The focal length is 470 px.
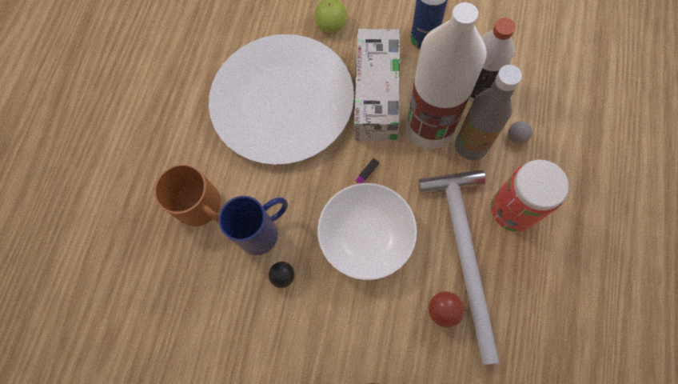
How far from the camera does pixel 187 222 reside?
796 millimetres

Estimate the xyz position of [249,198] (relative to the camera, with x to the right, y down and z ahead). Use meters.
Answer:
(-0.135, 0.010, 0.718)

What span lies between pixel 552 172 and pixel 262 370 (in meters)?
0.532

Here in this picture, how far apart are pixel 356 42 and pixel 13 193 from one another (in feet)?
2.273

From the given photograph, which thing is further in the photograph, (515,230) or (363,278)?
(515,230)

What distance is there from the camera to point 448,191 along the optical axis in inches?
31.63

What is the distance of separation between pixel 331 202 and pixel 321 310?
6.90 inches

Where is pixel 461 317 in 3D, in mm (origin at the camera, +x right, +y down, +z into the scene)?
(186, 189, 718)

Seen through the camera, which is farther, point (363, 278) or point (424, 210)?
point (424, 210)

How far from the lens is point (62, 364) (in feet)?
2.508

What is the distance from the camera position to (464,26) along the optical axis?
0.568 meters

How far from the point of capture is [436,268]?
0.785 m

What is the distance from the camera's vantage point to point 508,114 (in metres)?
0.701

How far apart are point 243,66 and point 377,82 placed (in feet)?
0.883

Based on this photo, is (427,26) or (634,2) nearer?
(427,26)

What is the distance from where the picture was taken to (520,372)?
73.0 cm

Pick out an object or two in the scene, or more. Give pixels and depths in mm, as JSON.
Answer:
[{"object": "ball", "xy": [281, 274], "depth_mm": 750}, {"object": "plug", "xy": [367, 170], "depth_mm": 834}, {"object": "bowl", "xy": [367, 231], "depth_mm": 805}, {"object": "bottle", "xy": [445, 78], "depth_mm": 630}]

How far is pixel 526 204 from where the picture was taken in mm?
680
